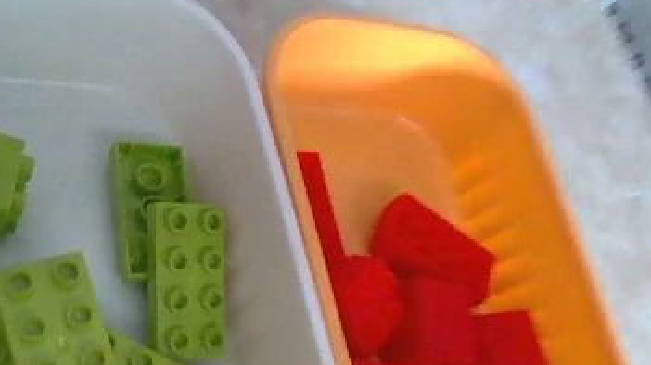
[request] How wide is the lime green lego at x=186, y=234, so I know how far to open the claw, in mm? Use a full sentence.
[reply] Side to side, the width of the lime green lego at x=186, y=234 is about 32 millimeters.
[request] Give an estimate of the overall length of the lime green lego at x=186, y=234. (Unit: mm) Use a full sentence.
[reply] Taking its longest dimension, the lime green lego at x=186, y=234 measures about 62 millimeters.
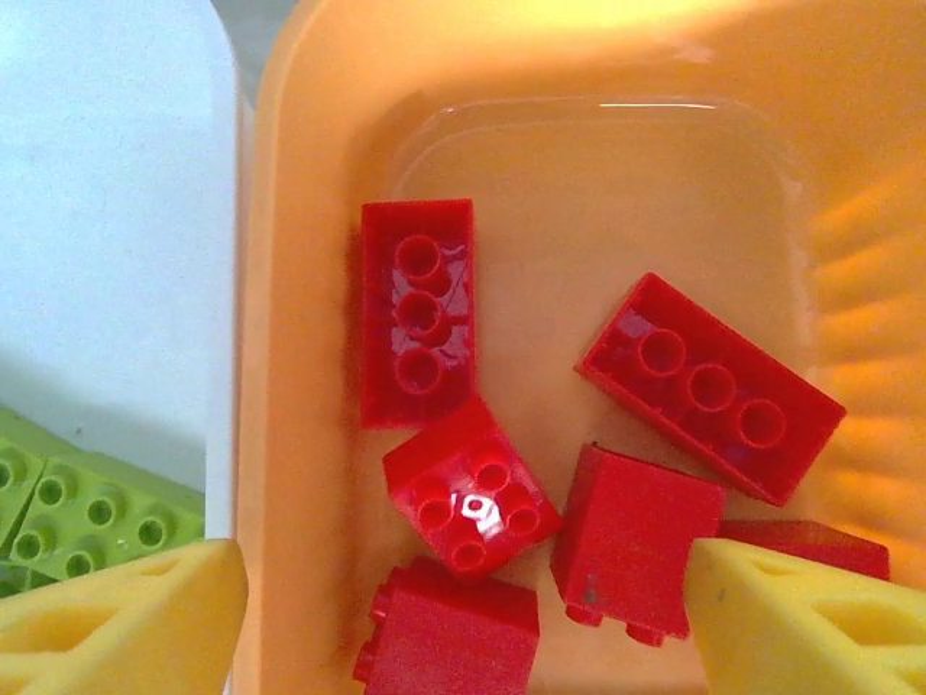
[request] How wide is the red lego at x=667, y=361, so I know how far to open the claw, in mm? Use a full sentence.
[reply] Side to side, the width of the red lego at x=667, y=361 is about 33 millimeters.
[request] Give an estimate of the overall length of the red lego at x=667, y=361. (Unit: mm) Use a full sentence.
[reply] Taking its longest dimension, the red lego at x=667, y=361 measures about 63 millimeters.
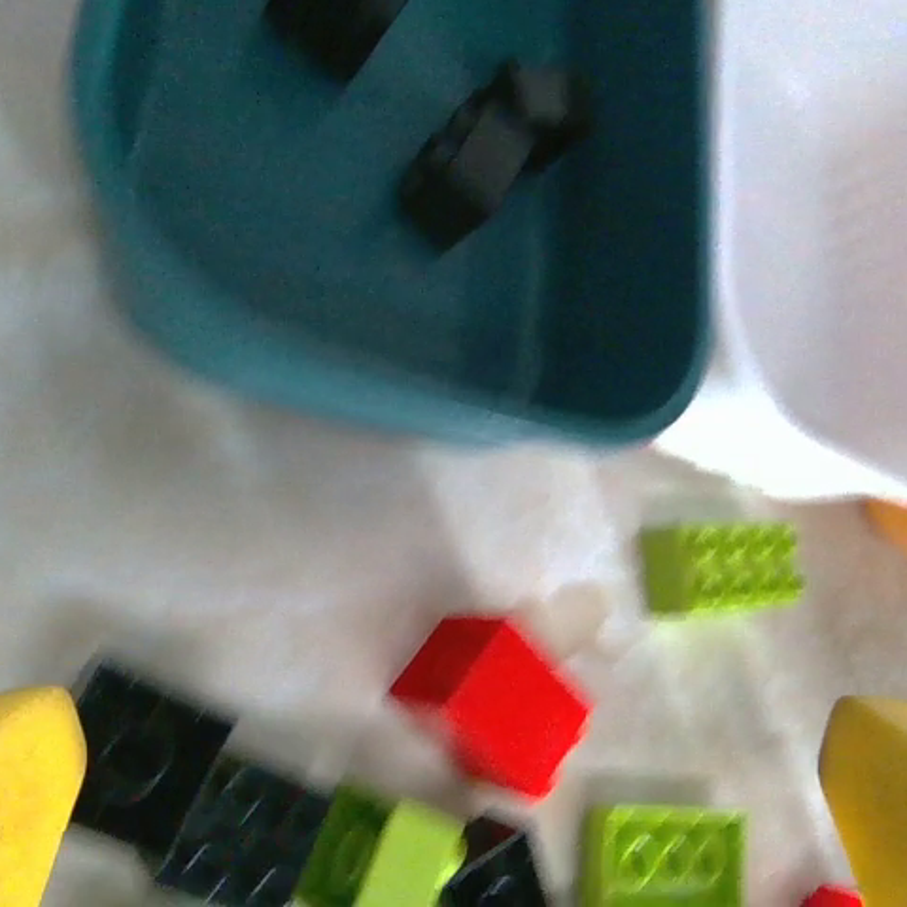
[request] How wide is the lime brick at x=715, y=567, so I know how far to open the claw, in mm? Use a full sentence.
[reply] Side to side, the width of the lime brick at x=715, y=567 is about 30 millimeters.
